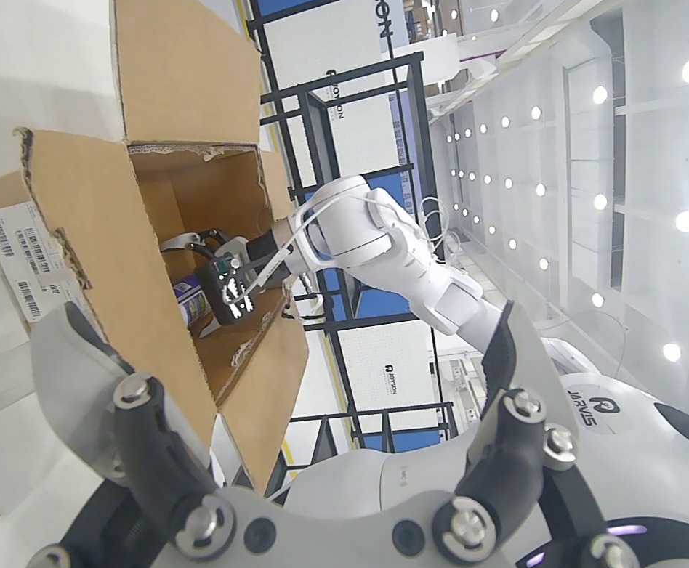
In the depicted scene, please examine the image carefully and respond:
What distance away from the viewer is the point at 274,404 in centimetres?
41.9

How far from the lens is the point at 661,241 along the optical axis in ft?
13.254

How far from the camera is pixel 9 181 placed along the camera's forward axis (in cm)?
25.1

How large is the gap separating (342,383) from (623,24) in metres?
5.343

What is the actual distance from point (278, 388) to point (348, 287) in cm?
85.6

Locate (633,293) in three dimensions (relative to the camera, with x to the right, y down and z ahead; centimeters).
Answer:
(361.4, 11.0, 428.4)

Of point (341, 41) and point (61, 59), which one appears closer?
point (61, 59)

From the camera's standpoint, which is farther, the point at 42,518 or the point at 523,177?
the point at 523,177

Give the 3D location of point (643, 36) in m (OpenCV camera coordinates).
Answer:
(3.382, -2.798, 3.734)

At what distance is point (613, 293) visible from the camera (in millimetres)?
4554

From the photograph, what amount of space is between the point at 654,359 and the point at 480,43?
4579mm

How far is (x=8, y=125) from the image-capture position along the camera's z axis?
0.989 feet

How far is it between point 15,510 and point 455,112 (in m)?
7.142

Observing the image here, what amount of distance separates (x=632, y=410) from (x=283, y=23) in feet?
11.558

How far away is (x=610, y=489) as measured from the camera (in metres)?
0.362

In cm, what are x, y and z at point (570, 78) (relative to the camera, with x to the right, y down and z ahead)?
(290.4, -264.3, 439.6)

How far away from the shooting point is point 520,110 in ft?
17.554

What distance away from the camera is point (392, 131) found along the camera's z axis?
3.094m

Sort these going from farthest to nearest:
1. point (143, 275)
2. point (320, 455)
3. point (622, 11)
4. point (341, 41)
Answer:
point (622, 11)
point (341, 41)
point (320, 455)
point (143, 275)

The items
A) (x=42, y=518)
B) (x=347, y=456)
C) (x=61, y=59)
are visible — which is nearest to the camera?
(x=42, y=518)

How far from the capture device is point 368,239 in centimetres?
41.0

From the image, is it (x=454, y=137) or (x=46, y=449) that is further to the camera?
(x=454, y=137)

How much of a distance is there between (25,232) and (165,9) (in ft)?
0.674
